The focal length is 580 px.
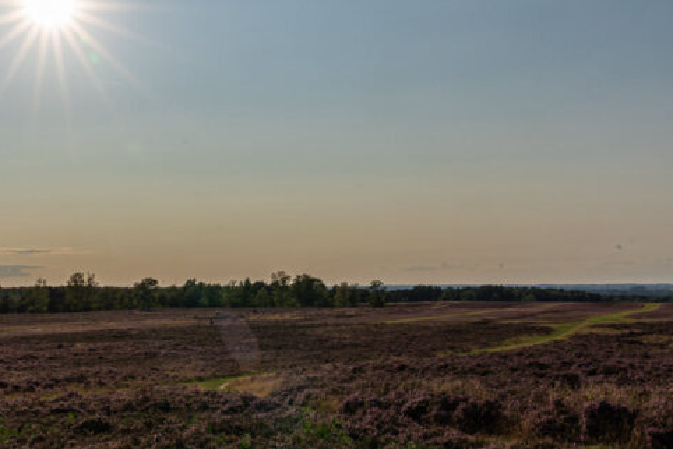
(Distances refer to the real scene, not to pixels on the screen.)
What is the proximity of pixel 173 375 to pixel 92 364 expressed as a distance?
9.22 metres

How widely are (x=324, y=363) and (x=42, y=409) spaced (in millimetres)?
20477

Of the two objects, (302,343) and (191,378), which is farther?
(302,343)

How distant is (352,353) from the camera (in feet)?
150

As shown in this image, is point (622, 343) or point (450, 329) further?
point (450, 329)

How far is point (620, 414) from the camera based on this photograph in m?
15.7

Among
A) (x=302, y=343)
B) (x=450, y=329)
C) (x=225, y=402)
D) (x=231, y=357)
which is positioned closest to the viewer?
(x=225, y=402)

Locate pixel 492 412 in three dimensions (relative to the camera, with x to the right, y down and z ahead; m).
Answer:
(4.32, 5.58, 17.42)

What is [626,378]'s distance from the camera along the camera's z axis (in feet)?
81.2

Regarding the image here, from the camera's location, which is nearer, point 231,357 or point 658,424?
point 658,424

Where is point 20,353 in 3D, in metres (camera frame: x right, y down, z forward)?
(-25.79, 10.60, 42.81)

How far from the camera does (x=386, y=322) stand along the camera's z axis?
81.1 metres

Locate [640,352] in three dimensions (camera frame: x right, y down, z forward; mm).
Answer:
(17910, 8251, 38908)

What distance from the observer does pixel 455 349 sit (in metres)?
47.7

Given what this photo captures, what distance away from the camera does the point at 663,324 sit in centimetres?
6810

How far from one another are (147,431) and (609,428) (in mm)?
12405

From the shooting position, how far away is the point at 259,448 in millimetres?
13839

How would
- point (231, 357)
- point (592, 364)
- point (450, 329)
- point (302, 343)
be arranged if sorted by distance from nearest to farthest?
point (592, 364) → point (231, 357) → point (302, 343) → point (450, 329)

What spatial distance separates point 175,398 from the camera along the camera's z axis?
2079 cm

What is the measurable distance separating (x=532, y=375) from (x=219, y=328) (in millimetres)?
51356

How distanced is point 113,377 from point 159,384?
4394 millimetres

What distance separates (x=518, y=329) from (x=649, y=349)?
79.1 ft

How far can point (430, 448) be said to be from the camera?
44.7 ft
